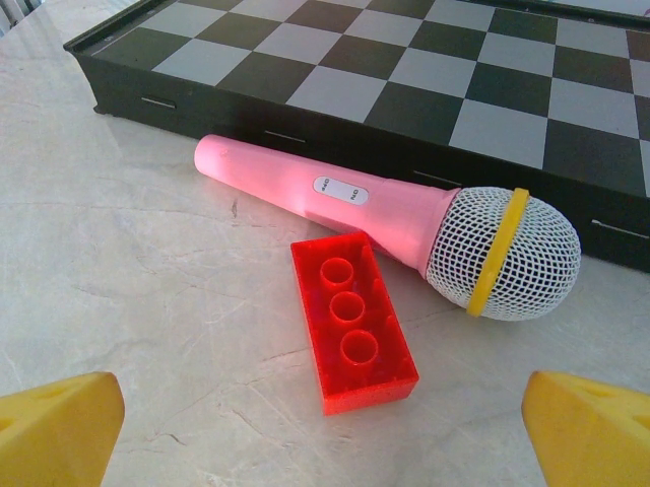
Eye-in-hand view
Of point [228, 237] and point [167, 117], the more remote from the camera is point [167, 117].
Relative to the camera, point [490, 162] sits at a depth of 17.1 centimetres.
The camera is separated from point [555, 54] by 22.7 centimetres.
